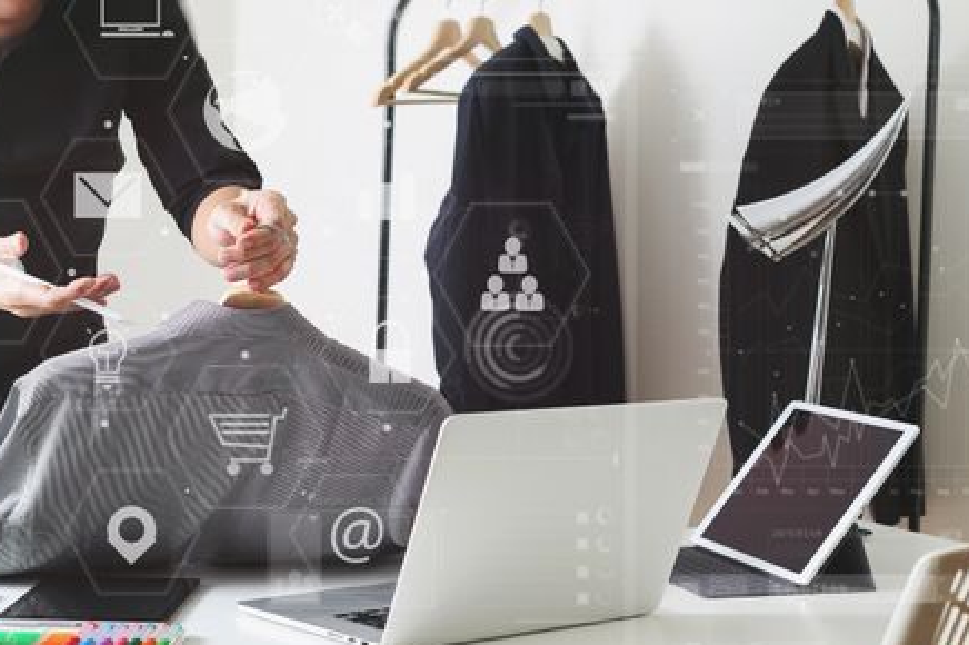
lens-to-black tablet on desk at (101,599) distance: 2.17 metres.
lens-to-spot at pixel (96,167) distance: 2.93 metres.
lens-to-silver laptop distance: 2.06 metres.
